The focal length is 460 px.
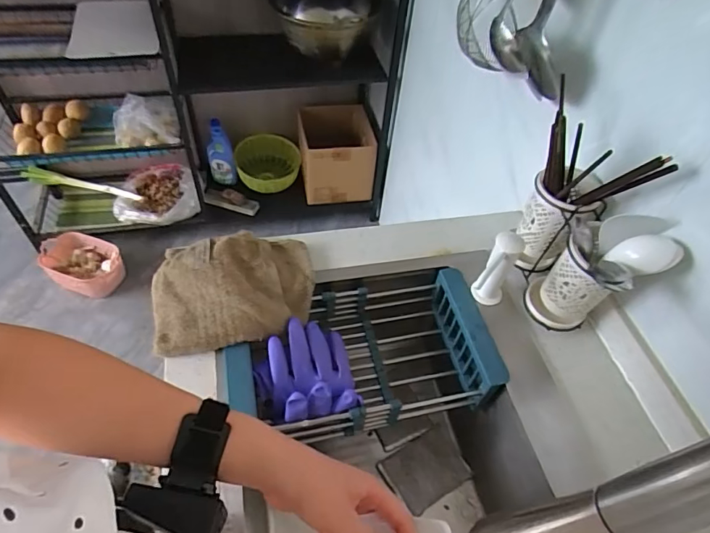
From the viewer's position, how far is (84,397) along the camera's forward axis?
33.4 cm

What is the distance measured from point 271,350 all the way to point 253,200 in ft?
3.77

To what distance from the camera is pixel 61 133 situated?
56.27 inches

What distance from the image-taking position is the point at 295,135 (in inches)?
68.83

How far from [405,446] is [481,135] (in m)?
0.94

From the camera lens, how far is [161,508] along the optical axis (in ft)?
1.09

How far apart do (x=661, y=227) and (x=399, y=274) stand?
0.34m

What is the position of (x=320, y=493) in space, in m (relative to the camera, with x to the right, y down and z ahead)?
(-0.026, 0.169, 0.345)

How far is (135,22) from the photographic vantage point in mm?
1358

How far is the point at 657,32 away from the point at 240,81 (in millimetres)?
1217

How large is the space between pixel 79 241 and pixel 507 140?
1.36m

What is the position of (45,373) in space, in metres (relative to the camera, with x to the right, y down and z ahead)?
(-0.219, 0.075, 0.328)

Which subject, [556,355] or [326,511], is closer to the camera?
[326,511]

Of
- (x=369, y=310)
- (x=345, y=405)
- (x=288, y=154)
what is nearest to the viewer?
(x=345, y=405)

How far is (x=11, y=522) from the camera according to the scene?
186 mm

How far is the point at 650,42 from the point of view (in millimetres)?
534

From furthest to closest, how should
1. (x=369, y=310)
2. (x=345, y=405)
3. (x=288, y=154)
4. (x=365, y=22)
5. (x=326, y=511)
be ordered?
1. (x=288, y=154)
2. (x=365, y=22)
3. (x=369, y=310)
4. (x=345, y=405)
5. (x=326, y=511)

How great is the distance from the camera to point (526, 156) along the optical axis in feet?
4.25

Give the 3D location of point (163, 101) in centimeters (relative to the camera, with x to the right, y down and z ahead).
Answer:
(-63.8, -54.9, 154.6)

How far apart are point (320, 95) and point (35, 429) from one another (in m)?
1.37

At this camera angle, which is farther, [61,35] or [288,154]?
[288,154]

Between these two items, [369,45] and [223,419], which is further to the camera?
[369,45]

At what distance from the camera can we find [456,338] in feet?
2.27
